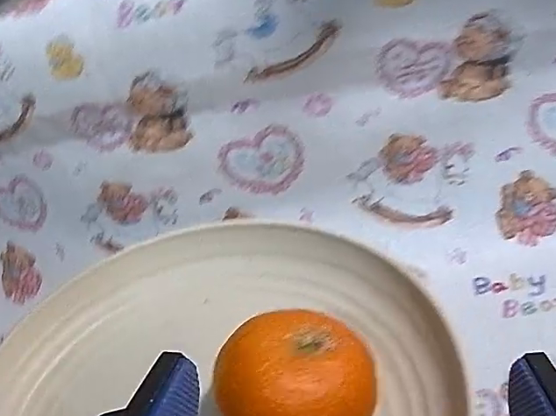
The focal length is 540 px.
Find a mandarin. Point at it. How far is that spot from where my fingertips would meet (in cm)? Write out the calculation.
Where the fingertips would meet: pixel (358, 366), depth ≈ 12.9 cm
Mandarin: pixel (293, 377), depth ≈ 14.5 cm
Ahead = object depth − fingertip depth = 14.5 − 12.9 = 1.6 cm
Right of the fingertips ≈ -1.8 cm
Down from the fingertips ≈ 0.8 cm
Distance = √(ahead² + right² + down²) = √(1.6² + (-1.8)² + 0.8²) = 2.5 cm
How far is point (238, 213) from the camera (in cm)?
23.9
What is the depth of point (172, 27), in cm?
18.3
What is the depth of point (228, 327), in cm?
21.4
